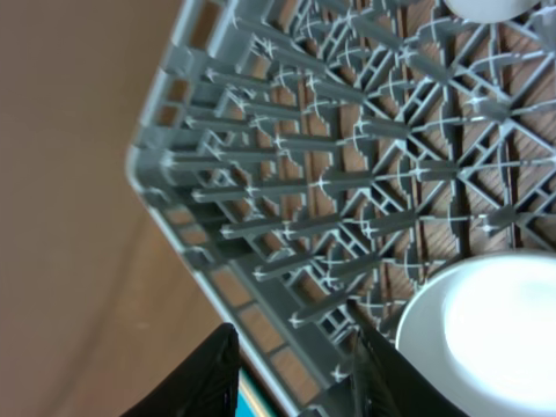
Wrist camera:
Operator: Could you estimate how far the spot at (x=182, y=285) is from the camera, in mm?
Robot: 565mm
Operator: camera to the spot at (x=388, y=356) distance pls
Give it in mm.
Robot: 73mm
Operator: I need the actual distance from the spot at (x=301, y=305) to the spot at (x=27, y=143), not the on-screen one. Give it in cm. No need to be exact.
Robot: 34cm
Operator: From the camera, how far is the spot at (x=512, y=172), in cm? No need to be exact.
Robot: 27cm
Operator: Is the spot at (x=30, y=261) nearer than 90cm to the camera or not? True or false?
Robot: true
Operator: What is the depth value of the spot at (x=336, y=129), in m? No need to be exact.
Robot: 0.36m
